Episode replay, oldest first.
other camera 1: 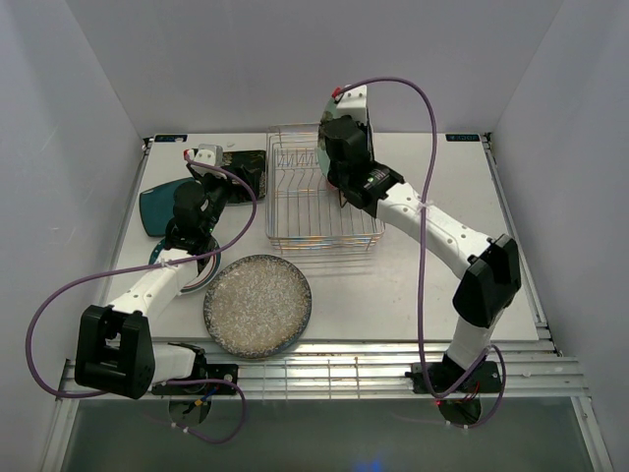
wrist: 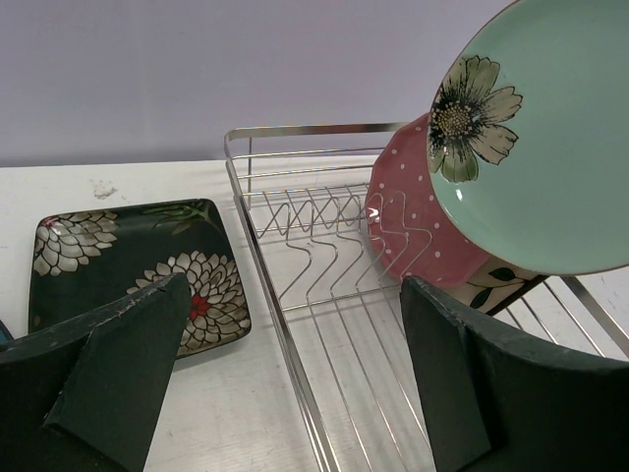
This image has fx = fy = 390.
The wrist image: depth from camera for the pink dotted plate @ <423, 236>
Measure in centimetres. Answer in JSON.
{"value_cm": 43.9}
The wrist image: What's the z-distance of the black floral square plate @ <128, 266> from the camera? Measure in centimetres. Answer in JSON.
{"value_cm": 41.3}
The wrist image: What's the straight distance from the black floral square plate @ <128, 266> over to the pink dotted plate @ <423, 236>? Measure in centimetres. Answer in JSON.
{"value_cm": 32.7}
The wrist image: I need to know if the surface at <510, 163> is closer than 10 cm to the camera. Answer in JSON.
{"value": false}
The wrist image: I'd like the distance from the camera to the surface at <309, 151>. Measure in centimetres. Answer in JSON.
{"value_cm": 57.7}
